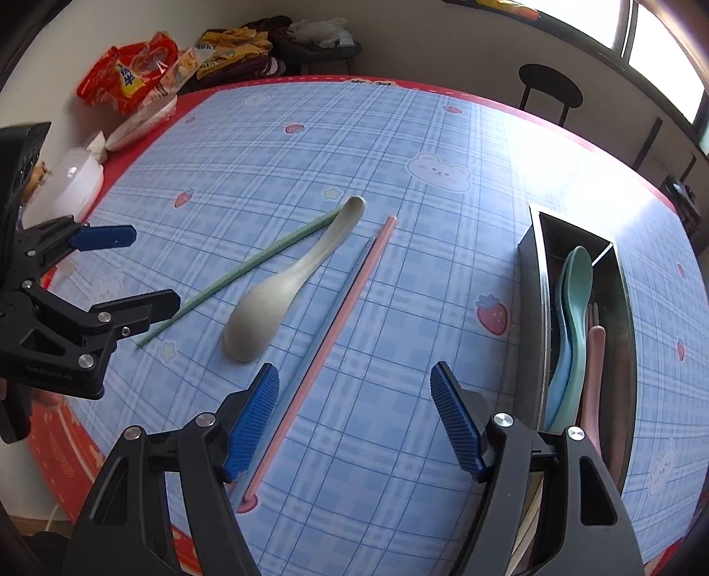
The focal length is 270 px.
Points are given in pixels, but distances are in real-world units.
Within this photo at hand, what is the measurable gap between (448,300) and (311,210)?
0.435 feet

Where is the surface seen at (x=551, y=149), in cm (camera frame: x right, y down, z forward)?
(28.0, -20.4, 26.8)

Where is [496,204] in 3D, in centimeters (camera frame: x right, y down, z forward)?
(13.2, -8.4, 21.8)

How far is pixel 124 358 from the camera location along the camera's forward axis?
169 mm

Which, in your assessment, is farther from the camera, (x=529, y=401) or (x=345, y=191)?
(x=345, y=191)

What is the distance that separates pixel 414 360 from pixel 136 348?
221 mm

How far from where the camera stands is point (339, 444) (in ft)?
0.463

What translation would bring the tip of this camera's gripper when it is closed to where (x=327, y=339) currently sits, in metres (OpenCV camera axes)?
(-0.017, -0.009, 0.039)

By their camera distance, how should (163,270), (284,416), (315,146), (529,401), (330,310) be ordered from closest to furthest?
(529,401)
(284,416)
(330,310)
(163,270)
(315,146)

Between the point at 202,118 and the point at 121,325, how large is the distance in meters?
0.453

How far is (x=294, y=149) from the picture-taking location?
269 millimetres

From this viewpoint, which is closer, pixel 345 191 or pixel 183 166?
pixel 345 191

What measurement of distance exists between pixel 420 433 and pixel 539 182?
28.2 centimetres

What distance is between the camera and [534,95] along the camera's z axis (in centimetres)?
65.5

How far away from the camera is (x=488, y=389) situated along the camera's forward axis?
148 mm

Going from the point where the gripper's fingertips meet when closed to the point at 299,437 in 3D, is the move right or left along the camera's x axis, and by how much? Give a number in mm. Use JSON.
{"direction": "left", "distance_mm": 33}

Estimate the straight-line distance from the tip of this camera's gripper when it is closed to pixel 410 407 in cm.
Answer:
4.8

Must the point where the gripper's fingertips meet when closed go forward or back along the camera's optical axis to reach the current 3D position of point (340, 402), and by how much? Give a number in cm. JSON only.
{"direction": "forward", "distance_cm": 2.3}

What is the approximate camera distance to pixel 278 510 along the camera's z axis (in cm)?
12.2

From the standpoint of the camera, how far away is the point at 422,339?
0.167 m

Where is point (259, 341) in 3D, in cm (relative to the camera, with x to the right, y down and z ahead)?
(-5.8, 2.9, 16.1)

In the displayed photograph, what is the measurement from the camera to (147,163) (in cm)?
31.2

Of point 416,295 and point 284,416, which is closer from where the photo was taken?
point 284,416

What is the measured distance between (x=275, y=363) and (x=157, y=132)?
546mm

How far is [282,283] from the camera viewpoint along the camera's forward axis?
0.581 ft

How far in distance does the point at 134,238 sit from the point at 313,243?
0.507ft

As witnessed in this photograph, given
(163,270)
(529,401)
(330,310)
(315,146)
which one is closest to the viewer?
(529,401)
